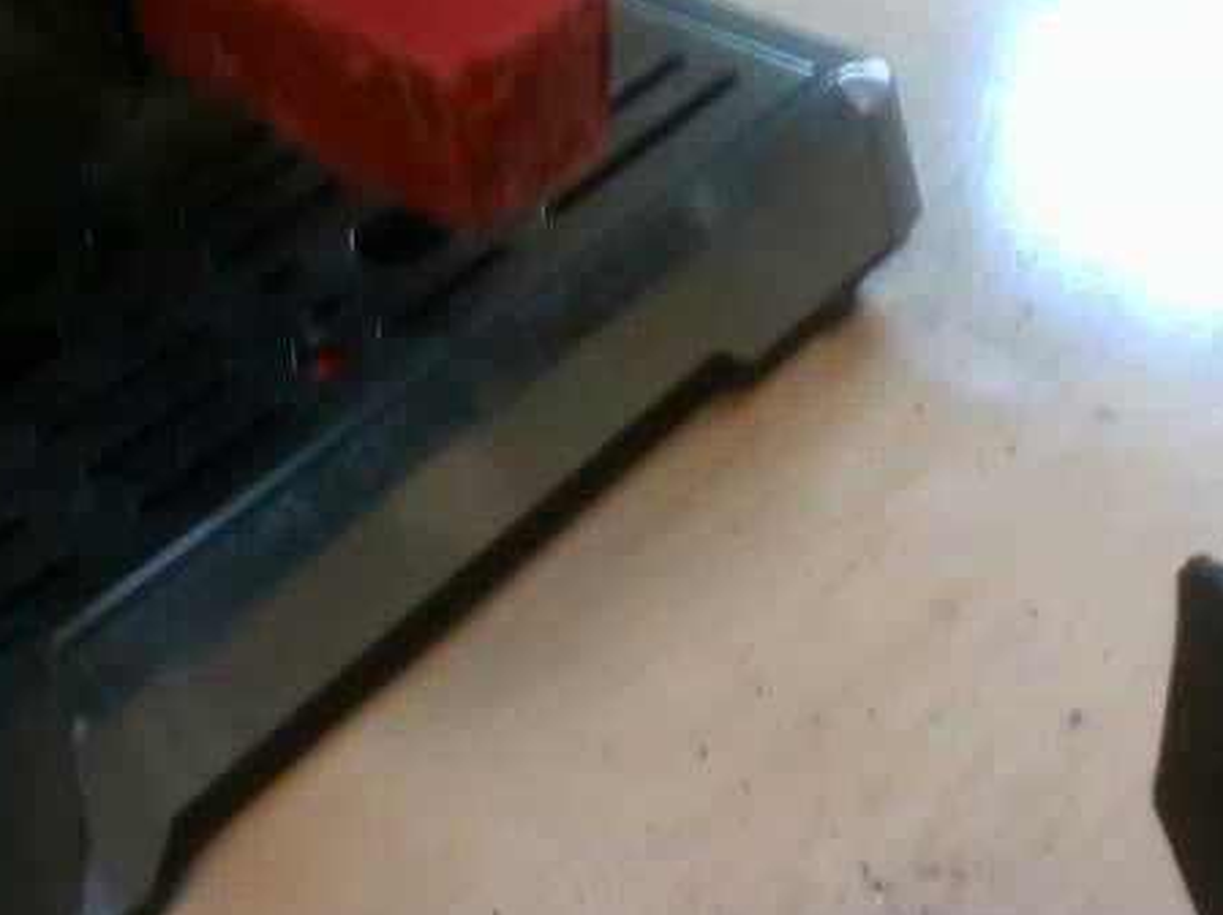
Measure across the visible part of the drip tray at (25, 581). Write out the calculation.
True size: about 11.0 cm
Edge pixels: (108, 226), (381, 675)
Apparent size = sqrt((381 - 108)^2 + (675 - 226)^2) = 525 px
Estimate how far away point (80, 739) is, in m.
0.256
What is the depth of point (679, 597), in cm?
33.1
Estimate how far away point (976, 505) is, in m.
0.345
